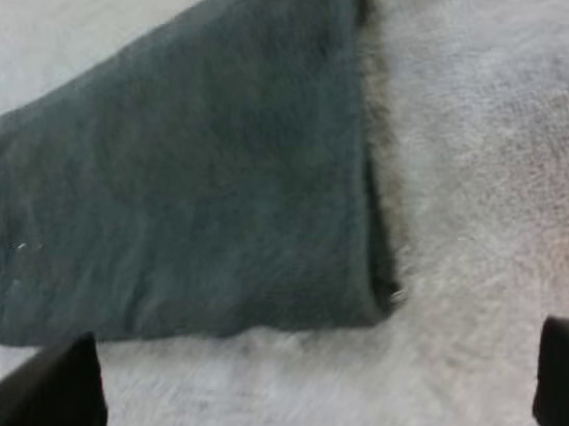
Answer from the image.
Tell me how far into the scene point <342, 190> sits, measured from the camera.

About 0.24 m.

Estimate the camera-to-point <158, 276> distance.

The depth is 0.31 m.

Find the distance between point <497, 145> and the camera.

Maybe 0.20 m.

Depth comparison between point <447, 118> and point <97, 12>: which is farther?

Point <97, 12> is the farther one.

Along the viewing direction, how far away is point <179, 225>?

Looks like 0.30 m.

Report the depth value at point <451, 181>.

The camera is 0.21 m from point <451, 181>.

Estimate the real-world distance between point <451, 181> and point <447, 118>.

Just about 0.02 m.

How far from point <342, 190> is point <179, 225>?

Close to 0.10 m.

